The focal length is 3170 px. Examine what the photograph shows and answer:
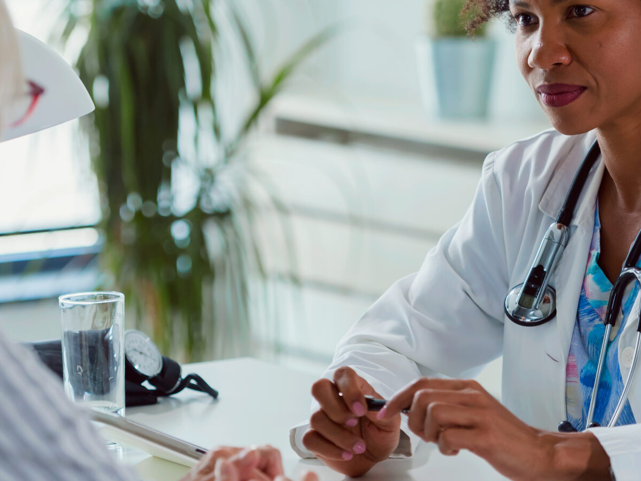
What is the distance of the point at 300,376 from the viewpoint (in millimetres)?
4582

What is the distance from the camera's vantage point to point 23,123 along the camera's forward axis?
119 inches

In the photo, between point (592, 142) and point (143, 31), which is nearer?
point (592, 142)

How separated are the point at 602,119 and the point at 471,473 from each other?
0.75 metres

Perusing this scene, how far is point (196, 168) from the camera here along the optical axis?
7.75 meters

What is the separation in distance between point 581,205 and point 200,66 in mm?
3337

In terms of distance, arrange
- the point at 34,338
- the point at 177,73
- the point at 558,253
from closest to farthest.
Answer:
the point at 558,253 → the point at 177,73 → the point at 34,338

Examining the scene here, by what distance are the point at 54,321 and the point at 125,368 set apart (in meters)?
4.53

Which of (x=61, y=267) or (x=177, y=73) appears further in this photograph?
(x=61, y=267)

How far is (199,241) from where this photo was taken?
25.4 ft

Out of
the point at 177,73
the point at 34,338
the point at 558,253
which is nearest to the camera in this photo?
the point at 558,253

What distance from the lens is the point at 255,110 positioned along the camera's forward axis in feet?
25.4

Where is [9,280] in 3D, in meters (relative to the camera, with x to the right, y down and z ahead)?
(-0.86, 0.11, 8.83)

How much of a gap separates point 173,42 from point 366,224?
1.00 meters

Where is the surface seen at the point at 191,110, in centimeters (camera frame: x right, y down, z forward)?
(-31, -31, 762)

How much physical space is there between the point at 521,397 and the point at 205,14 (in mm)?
3463

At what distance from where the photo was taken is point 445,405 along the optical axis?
3.26 meters

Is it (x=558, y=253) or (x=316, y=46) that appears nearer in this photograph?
(x=558, y=253)

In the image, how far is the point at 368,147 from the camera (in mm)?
8383

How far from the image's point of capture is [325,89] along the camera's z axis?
923 cm

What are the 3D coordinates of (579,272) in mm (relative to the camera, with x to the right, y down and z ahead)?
(341, 43, 4163)

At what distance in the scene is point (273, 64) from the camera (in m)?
9.15

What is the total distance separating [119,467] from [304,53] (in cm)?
572
